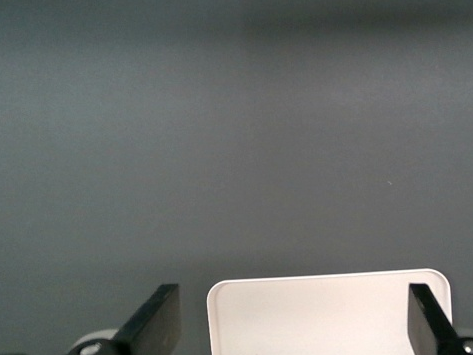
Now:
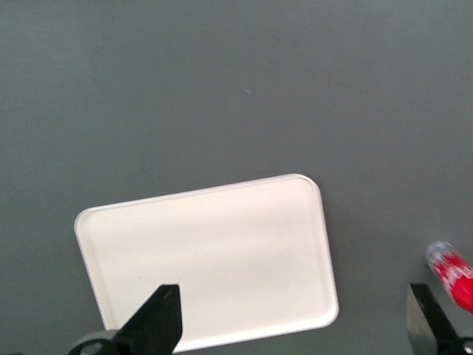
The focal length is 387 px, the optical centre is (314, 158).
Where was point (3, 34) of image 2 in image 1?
[177, 113]
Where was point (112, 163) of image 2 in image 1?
[250, 238]
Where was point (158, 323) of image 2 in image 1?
on the gripper
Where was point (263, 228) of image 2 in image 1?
[387, 319]
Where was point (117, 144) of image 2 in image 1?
[258, 221]
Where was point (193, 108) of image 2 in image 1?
[334, 194]
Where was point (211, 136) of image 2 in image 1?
[348, 222]
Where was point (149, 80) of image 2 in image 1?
[297, 164]
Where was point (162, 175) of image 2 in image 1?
[296, 255]
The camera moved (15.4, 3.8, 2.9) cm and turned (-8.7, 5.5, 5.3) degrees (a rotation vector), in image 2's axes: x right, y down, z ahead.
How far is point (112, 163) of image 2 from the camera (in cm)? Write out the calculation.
In image 1: (250, 238)
Lens distortion: small
Corrected for the turn = (250, 238) rotated by (8.7, -5.5, -5.3) degrees = (218, 186)
Disparity in x = 218 - 112 = 106 px
Pixels from centre = 218 - 314 = -96 px
Depth = (focal length × move right - pixels from centre × move ahead) / disparity = (387 × 15.4 - (-96) × 2.9) / 106 = (5959.8 - (-278.4)) / 106 = 6238.2 / 106 = 58.9 cm
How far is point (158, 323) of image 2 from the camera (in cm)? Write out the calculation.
In image 1: it moves with the camera, so can't triangulate
Depth by eye ≈ 12.2 cm
